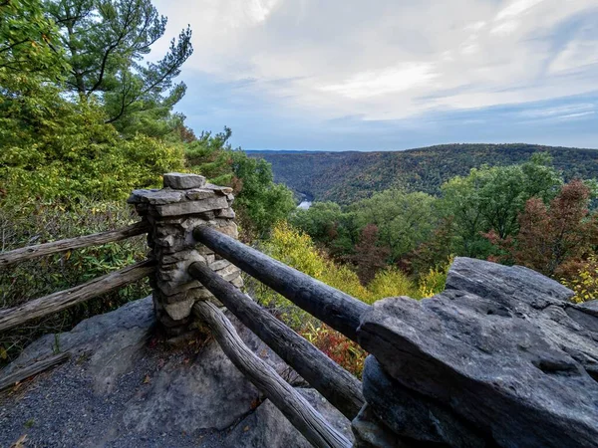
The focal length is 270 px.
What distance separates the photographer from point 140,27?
27.5ft

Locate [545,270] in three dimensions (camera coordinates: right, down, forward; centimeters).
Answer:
(941, 177, 1035)

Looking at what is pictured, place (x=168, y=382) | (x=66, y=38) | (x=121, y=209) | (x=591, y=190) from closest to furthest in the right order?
1. (x=168, y=382)
2. (x=121, y=209)
3. (x=66, y=38)
4. (x=591, y=190)

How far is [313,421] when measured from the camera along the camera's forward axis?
1584mm

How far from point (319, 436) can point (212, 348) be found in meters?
1.53

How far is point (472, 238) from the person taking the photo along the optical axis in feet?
61.0

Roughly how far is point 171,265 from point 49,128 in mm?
7087

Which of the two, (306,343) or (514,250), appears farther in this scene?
(514,250)

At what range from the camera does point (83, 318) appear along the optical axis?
3.53 m

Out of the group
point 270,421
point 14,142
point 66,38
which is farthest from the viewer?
point 66,38

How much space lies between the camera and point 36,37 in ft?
11.5

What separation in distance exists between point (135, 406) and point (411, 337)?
8.32ft

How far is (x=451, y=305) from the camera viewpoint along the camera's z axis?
0.96m

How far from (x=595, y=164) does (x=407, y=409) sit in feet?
102

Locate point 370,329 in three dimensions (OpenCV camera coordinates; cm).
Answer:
(23, 33, 86)

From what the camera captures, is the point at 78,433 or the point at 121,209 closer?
the point at 78,433

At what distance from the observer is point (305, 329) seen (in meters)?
5.25

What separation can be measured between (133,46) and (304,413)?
1144 centimetres

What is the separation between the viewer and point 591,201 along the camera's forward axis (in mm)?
12570

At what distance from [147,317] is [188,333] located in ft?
2.20

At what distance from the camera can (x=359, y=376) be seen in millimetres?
4227

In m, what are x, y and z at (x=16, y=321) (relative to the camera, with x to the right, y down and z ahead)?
(-2.20, 0.76, 2.11)
